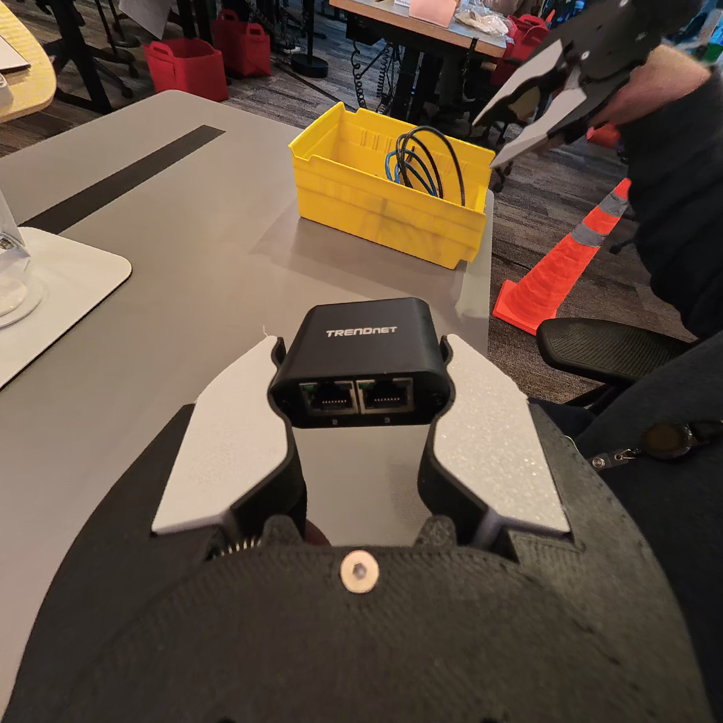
Tell me which of the black switch @ [362, 352] and the yellow bin @ [375, 211] sits nearer to the lens.
1: the black switch
2: the yellow bin
=> 1
Tell me which of the surface at [241, 411] and the surface at [664, 11] sits nearer to the lens.
1: the surface at [664, 11]
2: the surface at [241, 411]
=> 2
Tell me which of the surface at [583, 299] and the surface at [409, 213] sits nearer to the lens.
1: the surface at [583, 299]
2: the surface at [409, 213]
=> 2
